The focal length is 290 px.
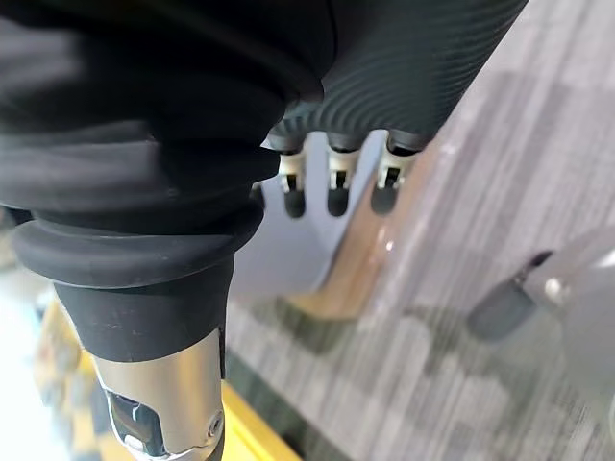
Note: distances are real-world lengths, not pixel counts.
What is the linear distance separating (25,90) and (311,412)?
0.756 m

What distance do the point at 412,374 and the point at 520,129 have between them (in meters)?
0.520

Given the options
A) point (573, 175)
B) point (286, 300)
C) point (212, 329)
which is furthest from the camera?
point (286, 300)

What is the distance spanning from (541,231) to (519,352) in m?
0.217

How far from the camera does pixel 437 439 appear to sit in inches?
21.26

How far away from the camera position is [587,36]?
1.704ft

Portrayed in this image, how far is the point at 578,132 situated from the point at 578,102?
0.191 ft

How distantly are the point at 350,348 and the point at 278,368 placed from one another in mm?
205

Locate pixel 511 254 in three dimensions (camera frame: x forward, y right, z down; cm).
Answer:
(53.1, 38.6, 2.1)

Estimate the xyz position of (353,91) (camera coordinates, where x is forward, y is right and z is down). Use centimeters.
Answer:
(7.9, 1.4, -4.1)

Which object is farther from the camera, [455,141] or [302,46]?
[455,141]

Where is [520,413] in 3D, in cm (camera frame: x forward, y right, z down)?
(49.0, 37.4, 29.1)

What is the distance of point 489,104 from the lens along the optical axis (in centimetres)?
58.5

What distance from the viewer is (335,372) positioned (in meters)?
0.655

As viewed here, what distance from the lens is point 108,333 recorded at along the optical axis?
0.068 m

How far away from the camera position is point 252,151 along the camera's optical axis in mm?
63

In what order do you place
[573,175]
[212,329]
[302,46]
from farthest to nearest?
[573,175]
[212,329]
[302,46]

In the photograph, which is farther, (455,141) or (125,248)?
(455,141)

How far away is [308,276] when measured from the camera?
0.555 m

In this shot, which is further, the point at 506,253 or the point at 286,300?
the point at 286,300

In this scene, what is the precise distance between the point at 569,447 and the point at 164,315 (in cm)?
67.7

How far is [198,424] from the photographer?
0.299 feet

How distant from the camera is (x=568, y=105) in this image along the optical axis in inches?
20.63
